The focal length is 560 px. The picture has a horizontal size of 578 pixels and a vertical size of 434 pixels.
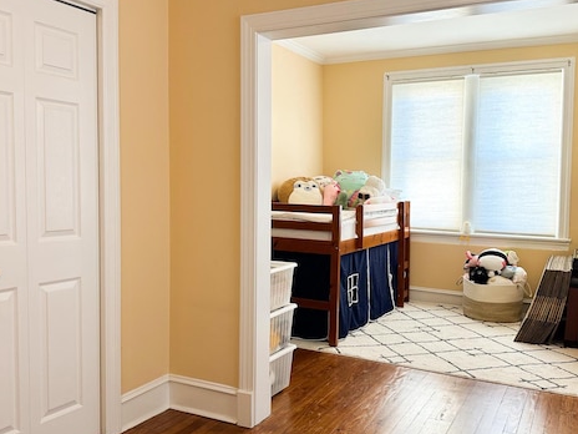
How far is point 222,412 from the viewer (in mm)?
2851

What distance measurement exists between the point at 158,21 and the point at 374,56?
3401mm

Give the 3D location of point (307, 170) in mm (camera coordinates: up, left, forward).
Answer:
(492, -193, 5925)

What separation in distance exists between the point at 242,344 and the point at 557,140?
377cm

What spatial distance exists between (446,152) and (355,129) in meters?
1.02

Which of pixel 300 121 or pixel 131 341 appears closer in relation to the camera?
pixel 131 341

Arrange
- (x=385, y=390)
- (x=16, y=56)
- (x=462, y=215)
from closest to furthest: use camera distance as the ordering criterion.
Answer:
(x=16, y=56) < (x=385, y=390) < (x=462, y=215)

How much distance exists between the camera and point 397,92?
5766mm

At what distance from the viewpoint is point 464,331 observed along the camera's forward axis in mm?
4555

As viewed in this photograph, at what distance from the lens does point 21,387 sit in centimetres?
227

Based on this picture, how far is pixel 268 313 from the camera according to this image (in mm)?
2881

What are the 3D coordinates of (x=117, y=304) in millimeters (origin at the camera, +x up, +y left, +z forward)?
(-412, 800, 2658)

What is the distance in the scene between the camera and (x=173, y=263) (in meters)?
2.98

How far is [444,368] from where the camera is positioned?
3603 millimetres

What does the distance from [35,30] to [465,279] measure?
13.3 feet

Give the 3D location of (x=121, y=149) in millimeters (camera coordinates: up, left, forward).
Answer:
(317, 781, 2665)

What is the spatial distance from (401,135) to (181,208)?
3424 mm

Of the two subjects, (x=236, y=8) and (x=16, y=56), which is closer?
(x=16, y=56)

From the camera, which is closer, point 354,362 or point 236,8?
point 236,8

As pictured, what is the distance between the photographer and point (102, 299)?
260cm

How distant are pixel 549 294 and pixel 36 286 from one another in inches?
146

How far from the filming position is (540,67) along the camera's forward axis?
5072 mm

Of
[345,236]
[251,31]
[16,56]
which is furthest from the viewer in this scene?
[345,236]
